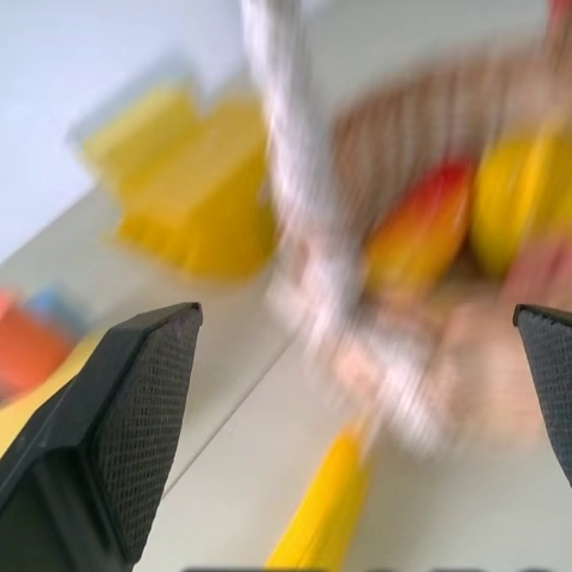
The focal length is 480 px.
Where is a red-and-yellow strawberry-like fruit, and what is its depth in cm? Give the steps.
Position in the image: (415, 244)
Opposite edges: (397, 206), (456, 256)
Apparent size = √((456 - 397)² + (256 - 206)²) = 77 px
Real size ≈ 4.7 cm
Depth = focal length · real size / apparent size = 480 · 4.7 / 77 = 29.3 cm
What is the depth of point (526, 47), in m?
0.252
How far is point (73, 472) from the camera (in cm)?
5.9
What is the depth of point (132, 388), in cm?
6.9
